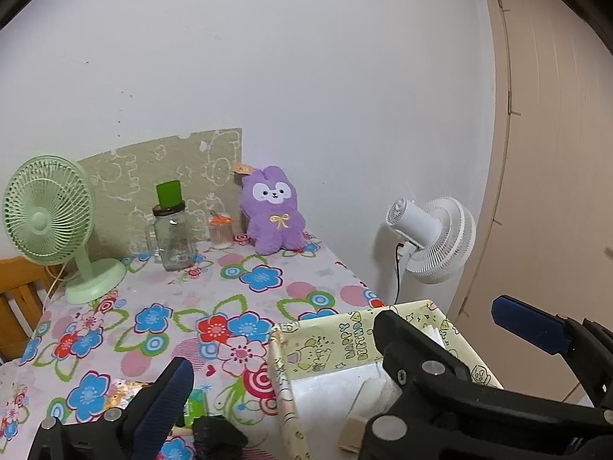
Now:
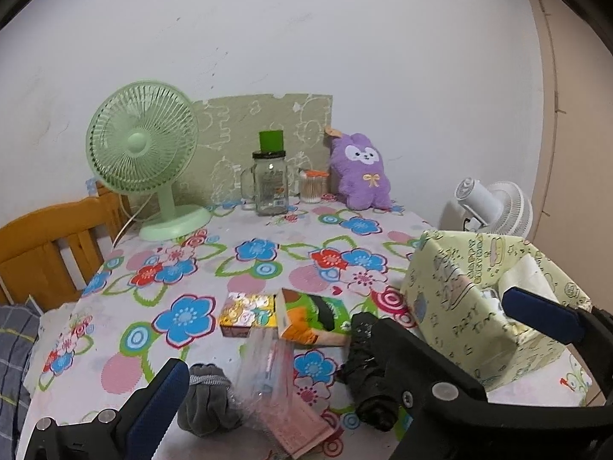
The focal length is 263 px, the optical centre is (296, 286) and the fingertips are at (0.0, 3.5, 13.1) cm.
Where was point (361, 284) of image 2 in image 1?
[237, 361]
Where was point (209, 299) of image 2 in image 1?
[106, 377]
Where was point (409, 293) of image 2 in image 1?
[272, 381]
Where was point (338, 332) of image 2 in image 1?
[189, 428]
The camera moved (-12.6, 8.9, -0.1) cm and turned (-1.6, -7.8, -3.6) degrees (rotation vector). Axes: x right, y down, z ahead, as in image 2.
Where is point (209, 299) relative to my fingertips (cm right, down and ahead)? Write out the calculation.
Same point in image 1: (106, 377)
Lens distortion: too large to triangulate
Estimated depth ~ 32.4 cm
Right of the camera ~ -11.1 cm
Down from the camera ~ 1.7 cm
Offset = (right, down, depth) - fingertips = (-11.1, 1.7, 32.4) - (0.0, 3.5, 13.1) = (-11.1, -1.8, 19.3) cm
Between the fingers? no
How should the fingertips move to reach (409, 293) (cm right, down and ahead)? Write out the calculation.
Same point in image 1: (272, 381)
Lens distortion: too large to triangulate
Estimated depth ~ 28.4 cm
Right of the camera ~ 13.1 cm
Down from the camera ~ 0.8 cm
Offset = (right, down, depth) - fingertips = (13.1, 0.8, 28.4) - (0.0, 3.5, 13.1) = (13.1, -2.7, 15.3) cm
Between the fingers? no
